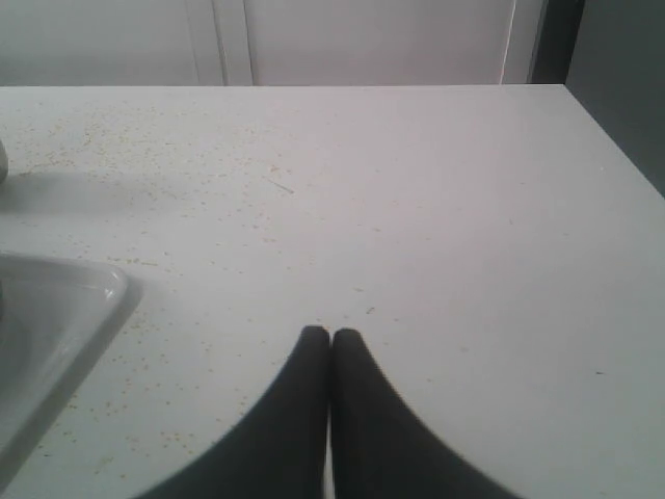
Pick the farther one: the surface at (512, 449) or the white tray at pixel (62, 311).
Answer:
The white tray at pixel (62, 311).
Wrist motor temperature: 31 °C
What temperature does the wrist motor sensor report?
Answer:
31 °C
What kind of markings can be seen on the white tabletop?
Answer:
Small brownish specks and scuffs
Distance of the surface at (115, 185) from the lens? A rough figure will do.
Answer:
20 in.
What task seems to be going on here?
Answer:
No clear task is visible, as the gripper is just over a mostly empty table.
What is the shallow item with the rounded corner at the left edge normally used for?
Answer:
Holding or carrying things
